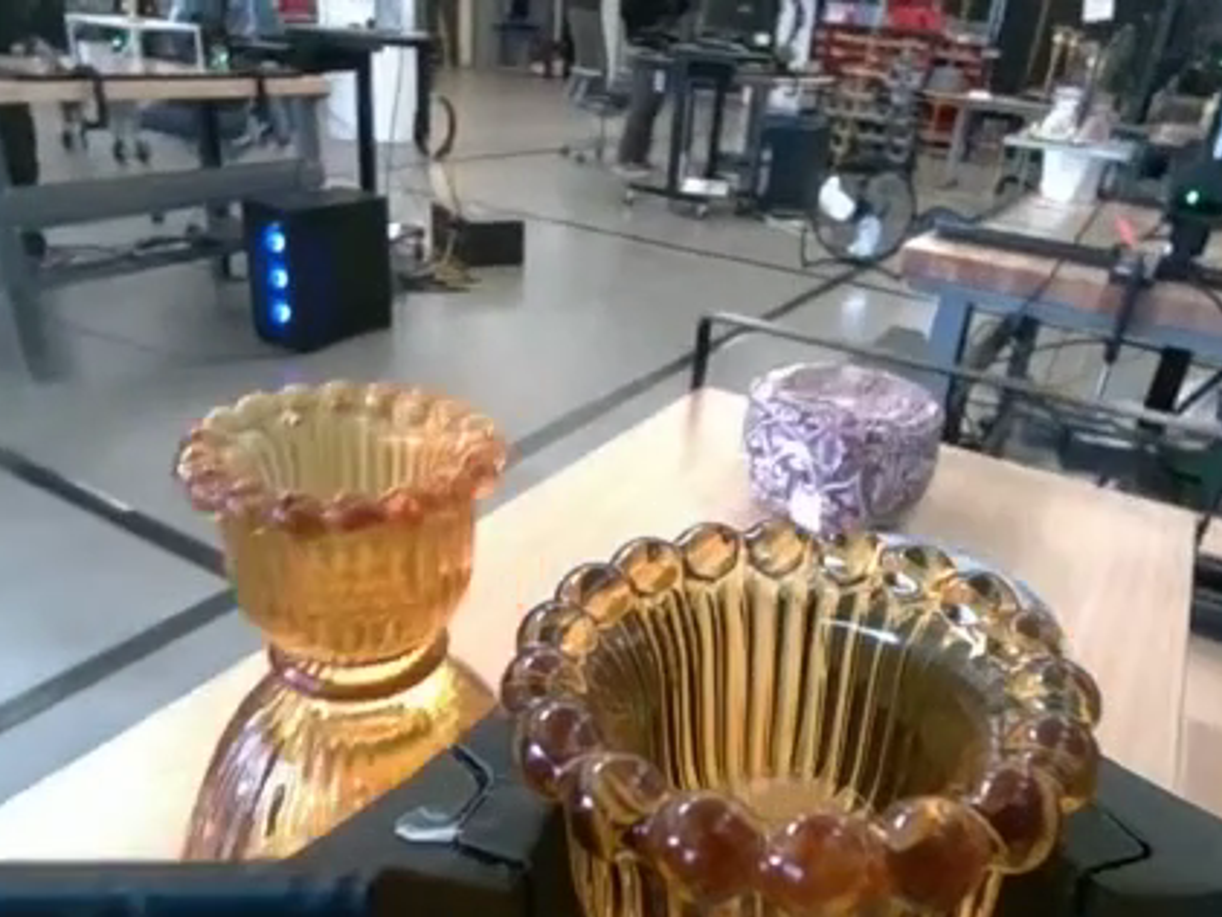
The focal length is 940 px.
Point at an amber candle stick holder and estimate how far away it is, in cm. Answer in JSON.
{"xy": [802, 700], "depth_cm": 9.5}
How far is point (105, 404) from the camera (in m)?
2.849
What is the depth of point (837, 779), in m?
0.096
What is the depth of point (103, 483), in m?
2.414
